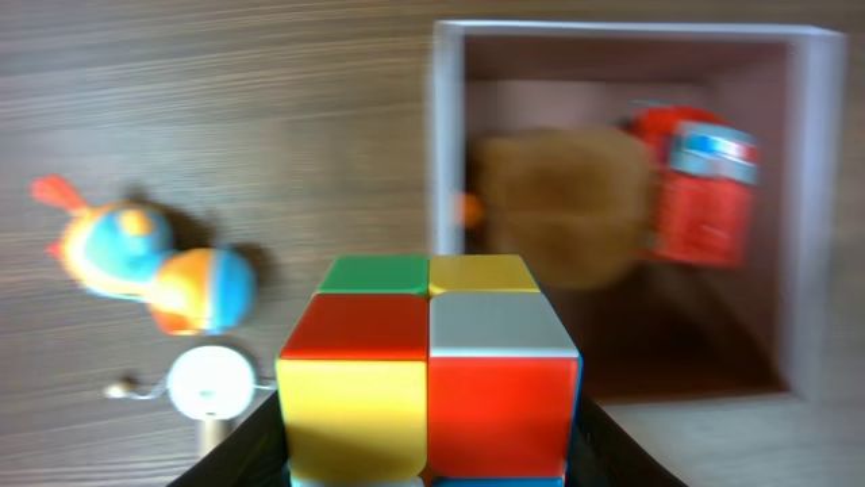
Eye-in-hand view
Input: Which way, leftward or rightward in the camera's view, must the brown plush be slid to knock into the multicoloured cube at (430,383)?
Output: leftward
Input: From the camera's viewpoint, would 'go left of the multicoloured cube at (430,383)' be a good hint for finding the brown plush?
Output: no
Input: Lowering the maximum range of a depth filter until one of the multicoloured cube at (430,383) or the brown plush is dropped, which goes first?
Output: the brown plush
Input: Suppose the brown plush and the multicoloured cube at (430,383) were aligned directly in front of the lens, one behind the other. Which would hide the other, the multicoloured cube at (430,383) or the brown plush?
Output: the multicoloured cube
